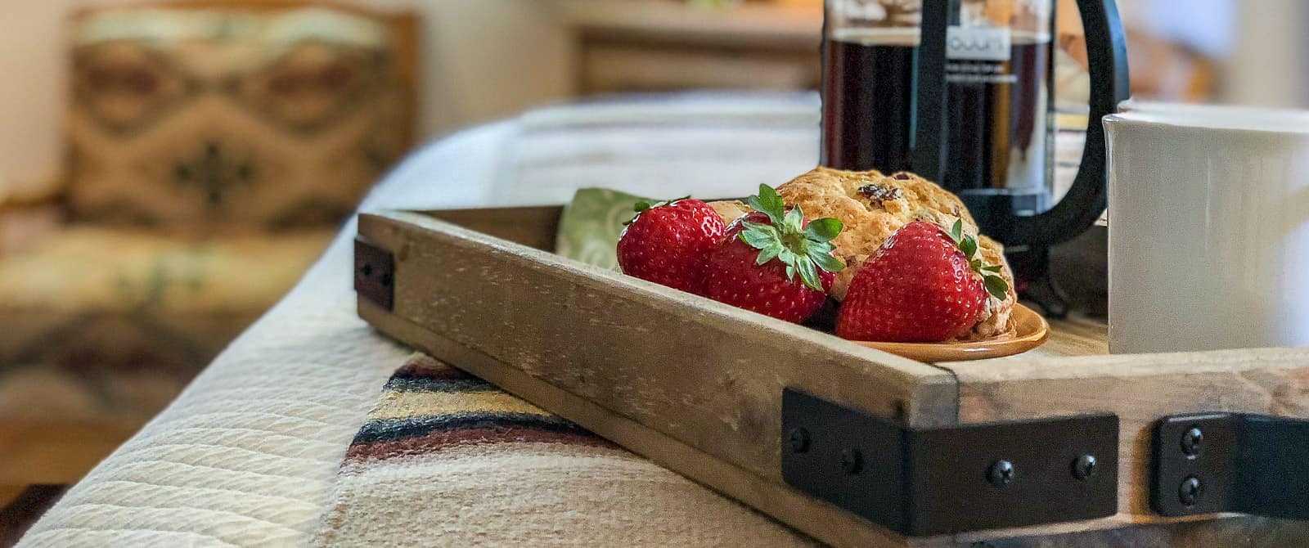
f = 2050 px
Q: Estimate the distance that separates the red strawberry @ x=919, y=288 and the scone @ x=883, y=217. Report lengths in centimetres. No need to be exact. Leave out the unit.
A: 5
Q: From end to end, how long is the scone @ x=883, y=217, in centimetres? No need to be exact. Leave out the unit.
A: 9
Q: In this image, is the red strawberry @ x=919, y=288 narrower than 2 centimetres?
A: nope
Q: distance the small wooden saucer @ x=977, y=349 and the green patterned napkin @ x=595, y=226
Report lengths in centimetres. No need to be exact. Leave out the unit.
A: 21
